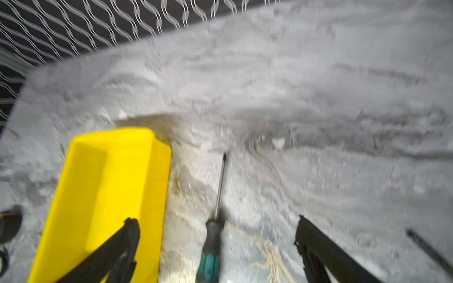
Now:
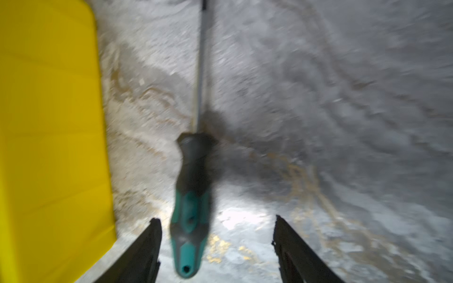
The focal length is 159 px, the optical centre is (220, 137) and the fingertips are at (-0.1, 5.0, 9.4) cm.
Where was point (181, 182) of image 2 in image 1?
[206, 248]
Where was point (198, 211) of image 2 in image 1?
[213, 268]
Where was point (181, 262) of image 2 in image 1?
out of view
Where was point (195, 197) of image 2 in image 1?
[212, 258]
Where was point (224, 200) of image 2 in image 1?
[228, 263]
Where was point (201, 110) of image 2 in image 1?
[219, 206]
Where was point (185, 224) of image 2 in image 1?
[206, 274]
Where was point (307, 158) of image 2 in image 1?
[274, 242]
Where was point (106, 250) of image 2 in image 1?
out of view
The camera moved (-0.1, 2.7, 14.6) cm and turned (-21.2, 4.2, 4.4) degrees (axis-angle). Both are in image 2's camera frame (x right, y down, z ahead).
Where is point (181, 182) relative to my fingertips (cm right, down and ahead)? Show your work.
In image 1: (206, 248)
Lens distortion: small
Without the rotation = (206, 248) rotated by (21.2, -4.2, -4.4) degrees = (202, 177)
Parallax in x = 202 - 181 = 21 px
Pixels from centre = 202 - 220 = -18 px
Depth = (focal length · move right - pixels from centre · move ahead) / parallax = (159 · (-0.1) - (-18) · 14.6) / 21 = (-15.9 - (-262.8)) / 21 = 246.9 / 21 = 11.8 cm
Right of the camera ≈ -2.9 cm
Down from the camera ≈ 3.1 cm
From the fingertips = (right, down, depth) - fingertips = (-2.9, 3.1, 11.8) - (-0.1, 5.0, 9.4) = (-2.8, -1.9, 2.4) cm
Would closing now pinch that exact spot? no
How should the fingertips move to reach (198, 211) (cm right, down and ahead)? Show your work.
In image 1: (213, 268)
Lens distortion: small, but non-square pixels can throw off triangulation
Estimated depth ≈ 11.9 cm
Right of the camera ≈ -1.6 cm
Down from the camera ≈ 5.2 cm
From the fingertips = (right, down, depth) - fingertips = (-1.6, 5.2, 11.9) - (-0.1, 5.0, 9.4) = (-1.5, 0.2, 2.5) cm
Would closing now pinch that exact spot? no
